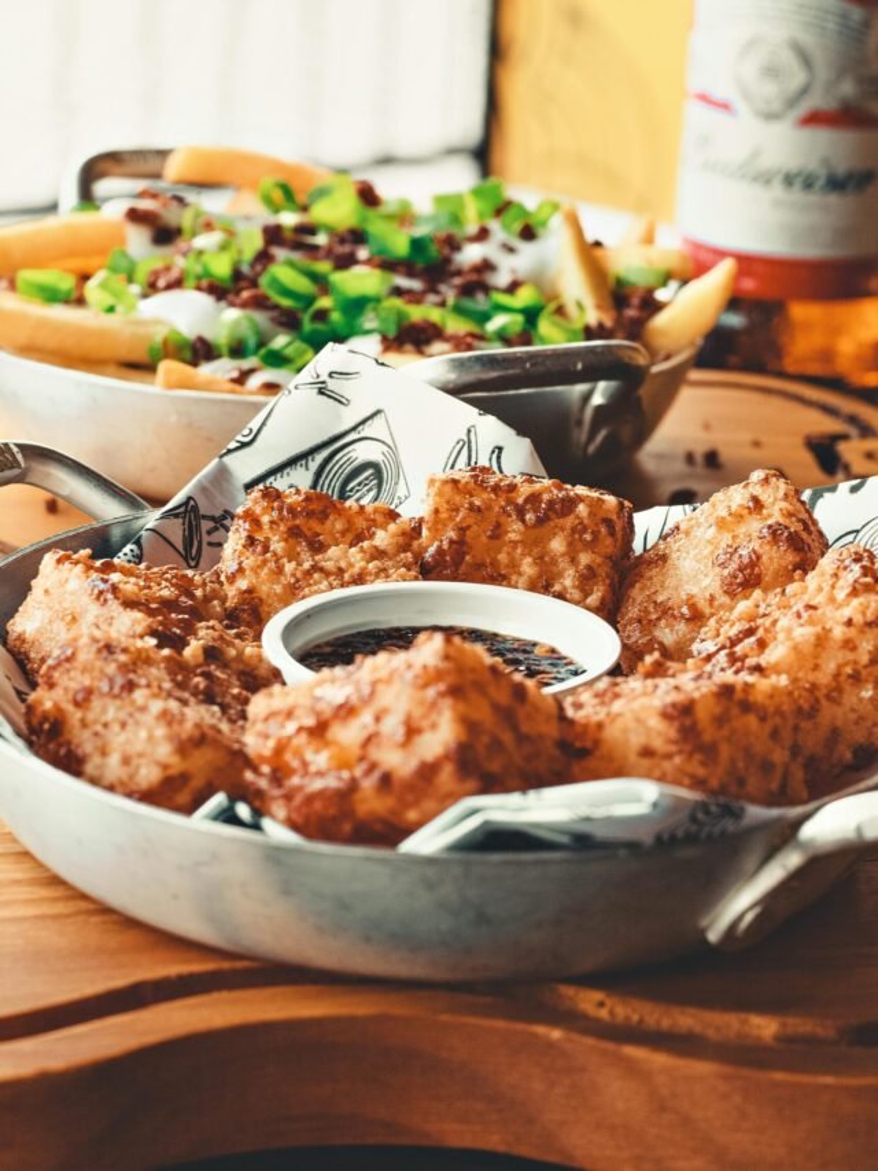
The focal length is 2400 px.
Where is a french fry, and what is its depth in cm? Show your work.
Pixel: (238, 169)
Endpoints: (165, 162), (327, 176)
Apparent size = √((327 − 165)² + (176 − 162)²) = 163 px
Physical size ≈ 5.2 cm
Depth = focal length × physical size / apparent size = 2400 × 5.2 / 163 = 76.6 cm
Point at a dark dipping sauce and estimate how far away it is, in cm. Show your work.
Pixel: (404, 637)
Endpoints: (305, 651), (582, 667)
Apparent size = √((582 − 305)² + (667 − 651)²) = 277 px
Physical size ≈ 4.9 cm
Depth = focal length × physical size / apparent size = 2400 × 4.9 / 277 = 42.5 cm
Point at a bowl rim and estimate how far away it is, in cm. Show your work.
Pixel: (449, 611)
Endpoints: (273, 617), (613, 628)
Apparent size = √((613 − 273)² + (628 − 617)²) = 340 px
Physical size ≈ 6.2 cm
Depth = focal length × physical size / apparent size = 2400 × 6.2 / 340 = 43.8 cm
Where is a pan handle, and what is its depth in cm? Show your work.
Pixel: (535, 368)
Endpoints: (414, 374), (648, 363)
Apparent size = √((648 − 414)² + (374 − 363)²) = 234 px
Physical size ≈ 5.2 cm
Depth = focal length × physical size / apparent size = 2400 × 5.2 / 234 = 53.3 cm
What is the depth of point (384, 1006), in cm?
36.6
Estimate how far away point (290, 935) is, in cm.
36.5
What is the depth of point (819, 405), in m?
0.751
